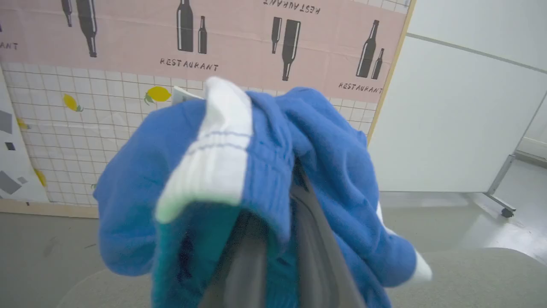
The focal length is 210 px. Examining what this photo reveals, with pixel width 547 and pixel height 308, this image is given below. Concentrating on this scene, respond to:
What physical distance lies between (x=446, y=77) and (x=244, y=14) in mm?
971

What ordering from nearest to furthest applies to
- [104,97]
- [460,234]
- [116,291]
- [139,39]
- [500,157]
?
[116,291] < [139,39] < [104,97] < [460,234] < [500,157]

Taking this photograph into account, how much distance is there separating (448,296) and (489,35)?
1.111 metres

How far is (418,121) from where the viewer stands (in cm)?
104.5

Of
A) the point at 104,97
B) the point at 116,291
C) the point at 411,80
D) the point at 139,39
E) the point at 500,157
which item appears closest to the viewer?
the point at 116,291

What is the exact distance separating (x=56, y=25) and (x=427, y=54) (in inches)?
52.31

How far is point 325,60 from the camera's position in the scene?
68.8 centimetres

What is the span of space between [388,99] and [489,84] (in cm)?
56.9

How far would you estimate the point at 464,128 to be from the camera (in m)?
1.103

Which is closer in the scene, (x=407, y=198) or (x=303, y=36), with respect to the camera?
(x=303, y=36)

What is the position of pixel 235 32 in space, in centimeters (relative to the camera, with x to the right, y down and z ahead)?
(-11.0, -33.7, 61.4)

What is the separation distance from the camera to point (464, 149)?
46.10 inches

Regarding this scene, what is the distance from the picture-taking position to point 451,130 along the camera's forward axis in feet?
3.600

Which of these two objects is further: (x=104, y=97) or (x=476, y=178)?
(x=476, y=178)

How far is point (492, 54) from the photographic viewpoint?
2.986ft

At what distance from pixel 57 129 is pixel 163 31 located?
0.484 metres

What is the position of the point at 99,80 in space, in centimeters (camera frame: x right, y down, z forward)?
(-52.3, -19.8, 61.4)

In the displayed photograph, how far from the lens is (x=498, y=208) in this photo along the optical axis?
1.316 meters

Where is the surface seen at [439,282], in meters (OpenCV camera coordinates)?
(0.339, 0.277, 0.403)

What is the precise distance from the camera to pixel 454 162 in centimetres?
120.7

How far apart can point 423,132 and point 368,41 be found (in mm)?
679

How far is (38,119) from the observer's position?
2.077 feet

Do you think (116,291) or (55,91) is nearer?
(116,291)
